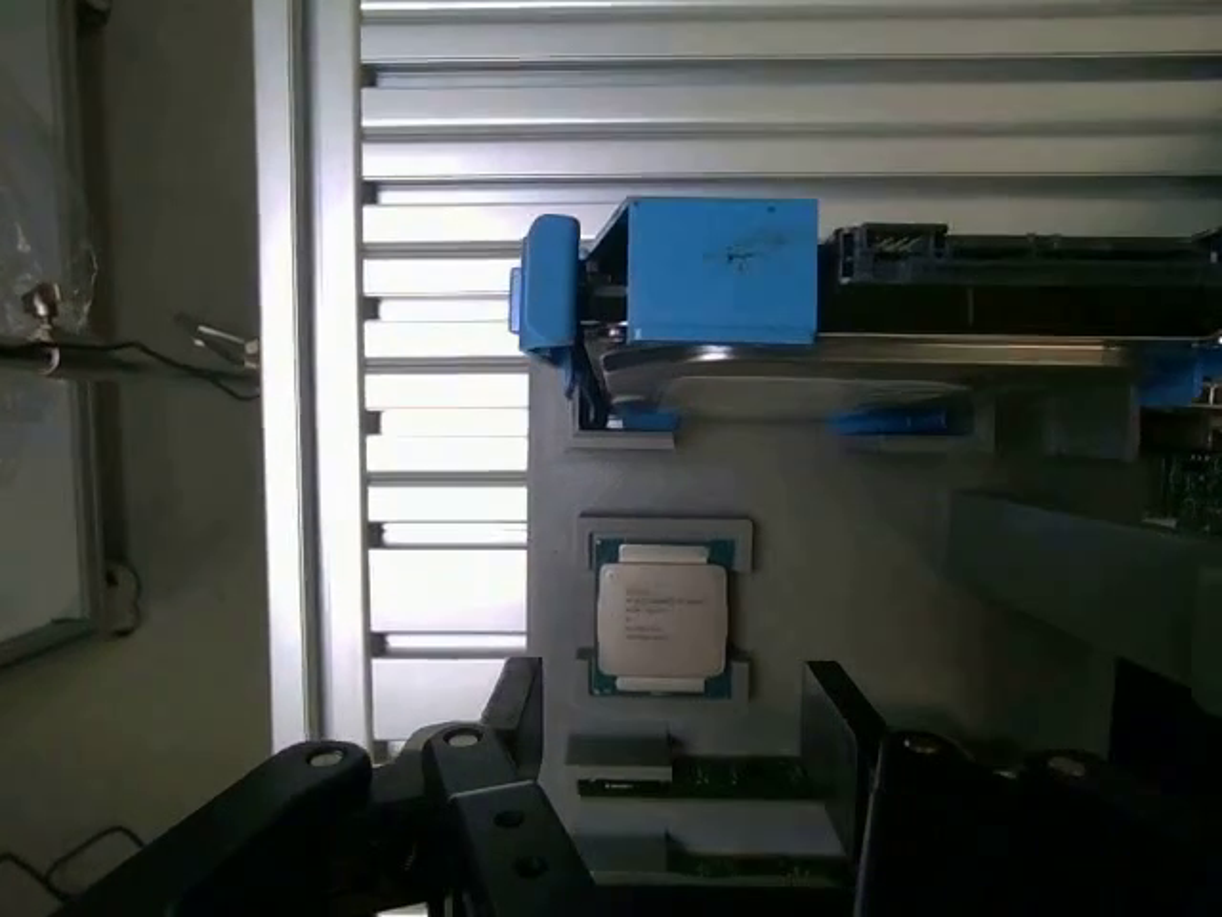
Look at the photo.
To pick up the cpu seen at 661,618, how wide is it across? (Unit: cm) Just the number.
4.3
